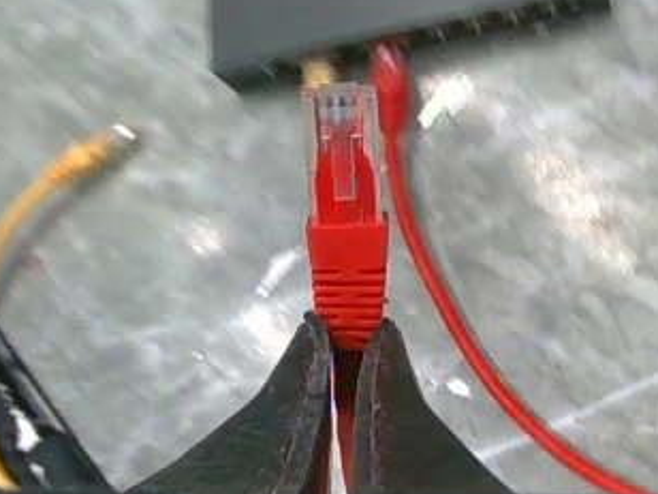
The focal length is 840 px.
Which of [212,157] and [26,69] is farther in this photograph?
[26,69]

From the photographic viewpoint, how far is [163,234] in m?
0.368

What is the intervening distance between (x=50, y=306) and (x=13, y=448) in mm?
63

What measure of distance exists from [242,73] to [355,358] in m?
0.242

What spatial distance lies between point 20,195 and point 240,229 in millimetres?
118

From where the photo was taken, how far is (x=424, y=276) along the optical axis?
0.316 m

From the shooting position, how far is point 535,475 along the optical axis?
0.293 metres

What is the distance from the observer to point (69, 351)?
14.70 inches

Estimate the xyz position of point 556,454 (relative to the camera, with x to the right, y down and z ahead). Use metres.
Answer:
(0.080, 0.073, 0.290)

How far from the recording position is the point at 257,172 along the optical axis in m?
0.358

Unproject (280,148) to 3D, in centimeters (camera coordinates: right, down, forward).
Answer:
(-2.0, -4.1, 35.5)

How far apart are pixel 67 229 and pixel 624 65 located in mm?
249

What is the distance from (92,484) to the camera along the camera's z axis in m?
0.358

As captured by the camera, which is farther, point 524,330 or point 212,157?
point 212,157

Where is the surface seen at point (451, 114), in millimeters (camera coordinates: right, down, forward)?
(49, -53, 331)

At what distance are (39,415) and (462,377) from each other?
18.9cm

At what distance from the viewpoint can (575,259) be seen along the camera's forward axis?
0.303 m

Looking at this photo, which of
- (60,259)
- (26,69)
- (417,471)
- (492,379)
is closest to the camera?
(417,471)

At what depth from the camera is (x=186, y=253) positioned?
362mm

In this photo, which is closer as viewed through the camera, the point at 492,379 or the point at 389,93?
the point at 492,379

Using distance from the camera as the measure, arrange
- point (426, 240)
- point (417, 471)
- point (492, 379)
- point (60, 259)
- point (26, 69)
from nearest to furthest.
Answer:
point (417, 471)
point (492, 379)
point (426, 240)
point (60, 259)
point (26, 69)

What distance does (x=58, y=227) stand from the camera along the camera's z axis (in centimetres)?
38.9

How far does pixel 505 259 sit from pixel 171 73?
17.5cm
